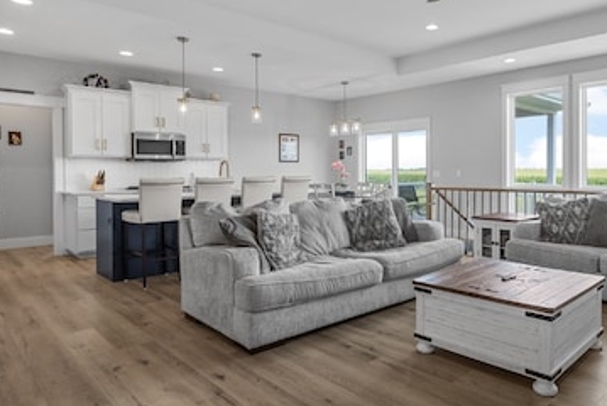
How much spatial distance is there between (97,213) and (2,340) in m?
2.02

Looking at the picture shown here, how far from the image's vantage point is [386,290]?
360cm

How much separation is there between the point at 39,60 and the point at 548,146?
285 inches

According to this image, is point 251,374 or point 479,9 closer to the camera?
point 251,374

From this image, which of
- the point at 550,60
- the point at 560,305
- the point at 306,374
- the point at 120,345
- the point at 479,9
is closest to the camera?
the point at 560,305

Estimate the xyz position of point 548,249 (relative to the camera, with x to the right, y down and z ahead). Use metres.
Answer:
(2.30, 0.44, 3.77)

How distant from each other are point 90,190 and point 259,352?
5.10 meters

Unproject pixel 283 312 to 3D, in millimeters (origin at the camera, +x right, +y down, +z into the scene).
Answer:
(-93, 709, 3029)

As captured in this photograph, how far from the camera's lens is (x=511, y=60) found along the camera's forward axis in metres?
5.41

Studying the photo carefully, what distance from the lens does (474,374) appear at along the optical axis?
7.99ft

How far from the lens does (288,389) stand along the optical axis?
97.1 inches

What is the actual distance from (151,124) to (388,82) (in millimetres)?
3810

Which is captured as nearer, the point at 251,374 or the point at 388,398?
the point at 388,398

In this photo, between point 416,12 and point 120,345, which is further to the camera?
point 416,12

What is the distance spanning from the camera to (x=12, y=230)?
757 cm

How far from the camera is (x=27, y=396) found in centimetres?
266

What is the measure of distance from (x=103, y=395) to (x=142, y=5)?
342cm

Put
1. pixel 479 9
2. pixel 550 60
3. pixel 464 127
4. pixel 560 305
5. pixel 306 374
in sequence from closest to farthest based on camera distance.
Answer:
pixel 560 305 < pixel 306 374 < pixel 479 9 < pixel 550 60 < pixel 464 127

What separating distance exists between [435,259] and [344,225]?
0.90 m

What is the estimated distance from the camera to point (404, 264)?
143 inches

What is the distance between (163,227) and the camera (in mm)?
5331

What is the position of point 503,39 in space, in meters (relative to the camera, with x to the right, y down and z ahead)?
(2.57, -2.10, 5.13)

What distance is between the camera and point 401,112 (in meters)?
8.01
